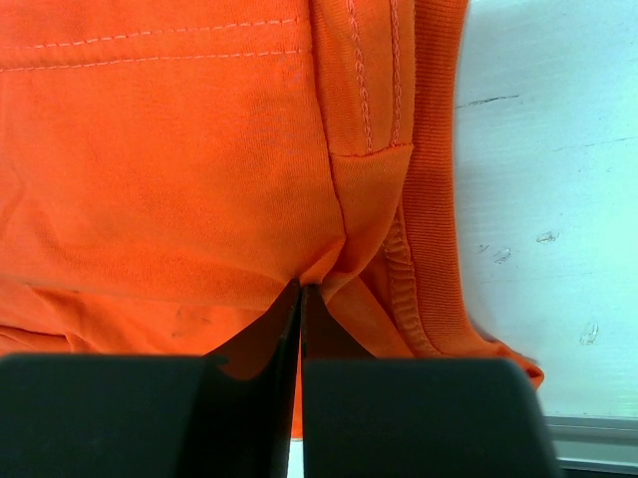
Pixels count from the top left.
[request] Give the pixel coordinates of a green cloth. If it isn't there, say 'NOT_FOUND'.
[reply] NOT_FOUND
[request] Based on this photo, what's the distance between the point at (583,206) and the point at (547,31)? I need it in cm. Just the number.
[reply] 5.5
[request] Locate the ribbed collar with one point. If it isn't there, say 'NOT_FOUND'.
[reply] (434,199)
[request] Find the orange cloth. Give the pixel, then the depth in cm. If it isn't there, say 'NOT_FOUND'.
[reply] (179,169), 12.8 cm
